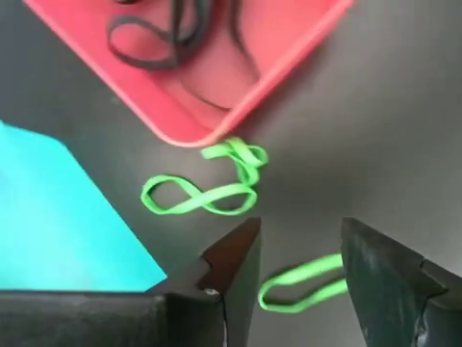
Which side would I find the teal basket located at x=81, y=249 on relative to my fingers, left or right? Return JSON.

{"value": "left"}

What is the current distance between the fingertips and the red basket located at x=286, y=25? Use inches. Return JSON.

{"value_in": 5.7}

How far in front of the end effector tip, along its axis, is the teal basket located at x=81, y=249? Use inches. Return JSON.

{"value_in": 2.8}

